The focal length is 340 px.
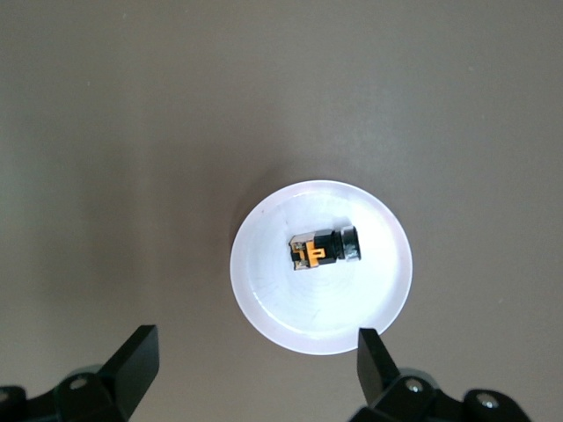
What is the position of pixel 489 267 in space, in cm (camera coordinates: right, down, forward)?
(21.5, 5.8, 35.4)

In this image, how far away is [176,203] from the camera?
0.366 meters

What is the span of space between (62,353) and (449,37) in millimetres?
546

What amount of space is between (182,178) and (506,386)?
420 mm

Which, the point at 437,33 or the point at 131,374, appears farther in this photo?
the point at 437,33

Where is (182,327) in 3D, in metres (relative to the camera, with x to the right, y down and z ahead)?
(-0.115, 0.131, 0.386)

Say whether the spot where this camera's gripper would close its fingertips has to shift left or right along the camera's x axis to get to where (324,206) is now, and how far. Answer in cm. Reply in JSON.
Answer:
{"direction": "right", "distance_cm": 5.2}

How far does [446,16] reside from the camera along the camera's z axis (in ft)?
1.059

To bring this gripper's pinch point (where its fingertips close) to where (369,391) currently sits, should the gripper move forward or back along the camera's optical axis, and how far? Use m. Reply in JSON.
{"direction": "back", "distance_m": 0.036}

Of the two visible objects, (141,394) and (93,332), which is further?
(93,332)

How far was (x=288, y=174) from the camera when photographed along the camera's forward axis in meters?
0.354

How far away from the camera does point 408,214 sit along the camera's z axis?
1.154 feet

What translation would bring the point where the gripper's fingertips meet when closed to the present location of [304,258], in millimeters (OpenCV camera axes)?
(31, -15, 165)

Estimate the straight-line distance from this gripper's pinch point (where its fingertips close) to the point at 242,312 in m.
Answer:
0.224

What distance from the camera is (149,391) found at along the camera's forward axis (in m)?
0.401

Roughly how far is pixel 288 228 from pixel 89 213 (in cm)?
22.1

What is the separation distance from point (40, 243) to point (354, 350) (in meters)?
0.374

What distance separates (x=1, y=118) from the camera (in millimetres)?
366

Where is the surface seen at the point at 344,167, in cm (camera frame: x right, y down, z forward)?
(6.2, -4.6, 34.9)

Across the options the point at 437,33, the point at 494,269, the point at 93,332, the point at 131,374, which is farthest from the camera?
the point at 93,332

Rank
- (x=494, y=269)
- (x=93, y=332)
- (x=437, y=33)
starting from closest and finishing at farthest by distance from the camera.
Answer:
(x=437, y=33), (x=494, y=269), (x=93, y=332)

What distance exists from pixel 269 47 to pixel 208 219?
0.613 ft

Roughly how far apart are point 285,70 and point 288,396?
1.175 feet

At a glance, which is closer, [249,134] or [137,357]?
[137,357]

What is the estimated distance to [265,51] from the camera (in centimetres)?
33.8

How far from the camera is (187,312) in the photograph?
1.257ft

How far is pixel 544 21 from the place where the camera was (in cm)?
31.8
